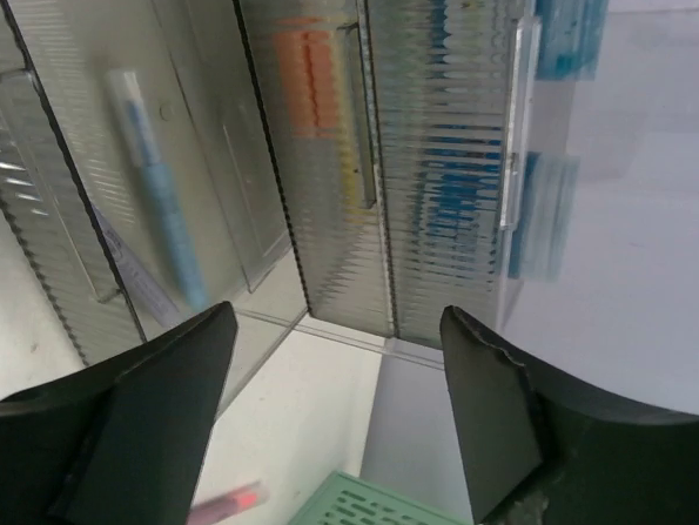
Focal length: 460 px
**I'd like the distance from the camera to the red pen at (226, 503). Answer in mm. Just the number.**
312

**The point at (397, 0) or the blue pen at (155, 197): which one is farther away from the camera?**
blue pen at (155, 197)

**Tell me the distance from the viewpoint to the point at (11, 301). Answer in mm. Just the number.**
167

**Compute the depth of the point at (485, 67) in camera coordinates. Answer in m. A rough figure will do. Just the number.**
0.15

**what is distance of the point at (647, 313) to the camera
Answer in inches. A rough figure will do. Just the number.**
18

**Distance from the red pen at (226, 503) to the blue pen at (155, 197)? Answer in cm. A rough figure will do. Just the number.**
22

